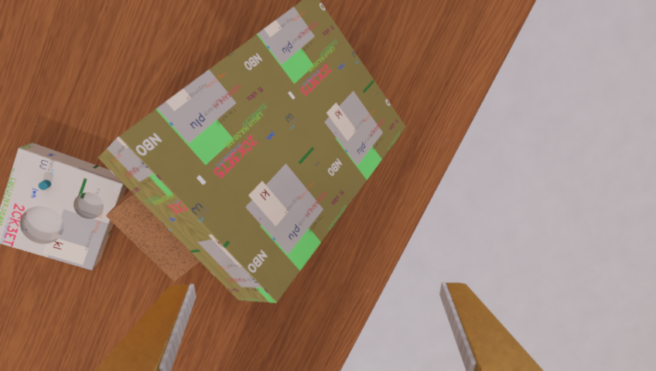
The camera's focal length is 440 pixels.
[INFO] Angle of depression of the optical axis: 72°
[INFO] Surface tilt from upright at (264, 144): 52°
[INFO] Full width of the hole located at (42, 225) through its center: 1 inch
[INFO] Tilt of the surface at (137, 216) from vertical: 90°
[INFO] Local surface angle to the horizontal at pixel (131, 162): 52°
